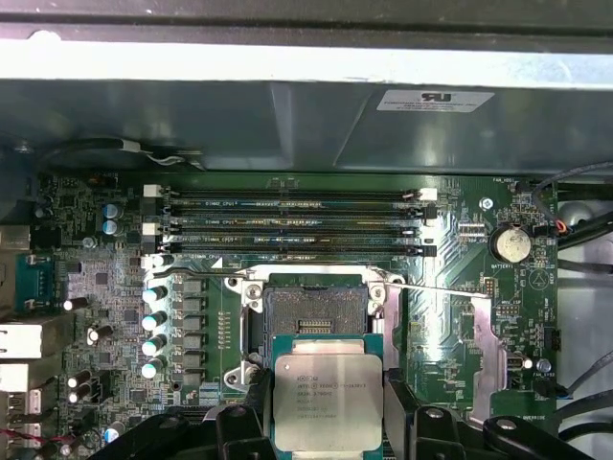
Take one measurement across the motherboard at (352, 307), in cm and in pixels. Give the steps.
True span: about 29.9 cm
Endpoints: (21, 318), (556, 301)
Span in the image = sqrt((556 - 21)^2 + (318 - 301)^2) = 535 px
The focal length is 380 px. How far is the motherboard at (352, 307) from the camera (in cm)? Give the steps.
Depth = focal length * true span / span in the image = 380 * 29.9 / 535 = 21.2 cm
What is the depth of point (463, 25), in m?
0.069
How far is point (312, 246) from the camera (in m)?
0.216
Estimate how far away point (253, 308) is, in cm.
21.5
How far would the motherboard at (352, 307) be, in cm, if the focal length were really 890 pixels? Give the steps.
Depth = focal length * true span / span in the image = 890 * 29.9 / 535 = 49.7 cm
